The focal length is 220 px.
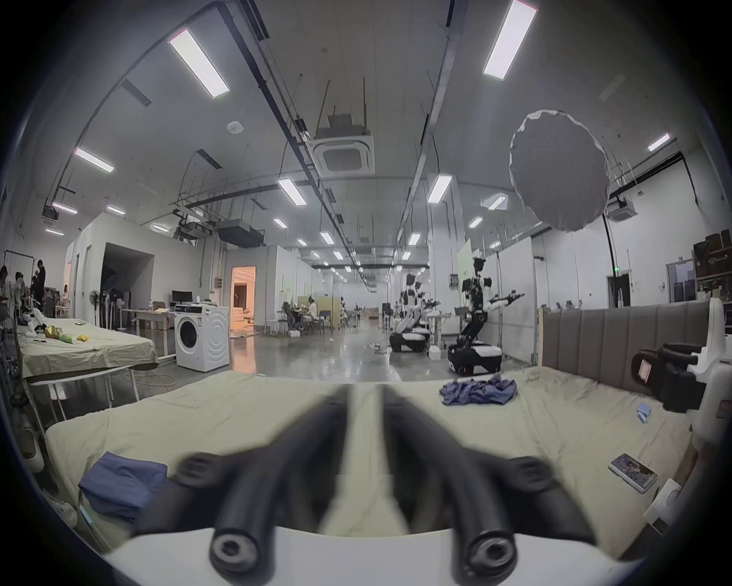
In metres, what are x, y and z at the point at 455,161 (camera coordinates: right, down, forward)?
(2.677, -3.966, 5.342)

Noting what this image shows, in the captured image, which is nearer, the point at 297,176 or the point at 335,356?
the point at 335,356

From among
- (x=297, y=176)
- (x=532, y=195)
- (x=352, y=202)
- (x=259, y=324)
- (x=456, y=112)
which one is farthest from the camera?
(x=352, y=202)

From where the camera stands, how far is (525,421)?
1.614 feet

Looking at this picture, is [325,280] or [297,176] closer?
[297,176]

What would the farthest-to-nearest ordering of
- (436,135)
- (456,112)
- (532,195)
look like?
(436,135) > (456,112) > (532,195)

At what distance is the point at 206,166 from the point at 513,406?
26.929 feet

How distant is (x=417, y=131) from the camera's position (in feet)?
14.11

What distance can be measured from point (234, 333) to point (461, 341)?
6.17 meters

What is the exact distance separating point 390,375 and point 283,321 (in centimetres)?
484.6

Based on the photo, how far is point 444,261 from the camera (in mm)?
6261

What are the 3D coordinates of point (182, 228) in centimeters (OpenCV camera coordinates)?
(-601.2, -215.2, 518.5)

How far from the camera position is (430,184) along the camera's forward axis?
20.965 ft

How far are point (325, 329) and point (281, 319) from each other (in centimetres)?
147.4

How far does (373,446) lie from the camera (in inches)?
19.15

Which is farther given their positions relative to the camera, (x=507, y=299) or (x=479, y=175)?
(x=479, y=175)

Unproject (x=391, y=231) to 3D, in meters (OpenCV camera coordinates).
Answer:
(1.007, -2.482, 8.299)

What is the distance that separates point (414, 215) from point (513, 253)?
500.4 cm

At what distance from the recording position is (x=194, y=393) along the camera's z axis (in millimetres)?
666

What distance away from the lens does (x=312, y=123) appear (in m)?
4.03

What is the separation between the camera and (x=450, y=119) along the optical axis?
3.69 meters

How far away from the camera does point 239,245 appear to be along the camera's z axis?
682.0 cm

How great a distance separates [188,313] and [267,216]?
20.571 feet
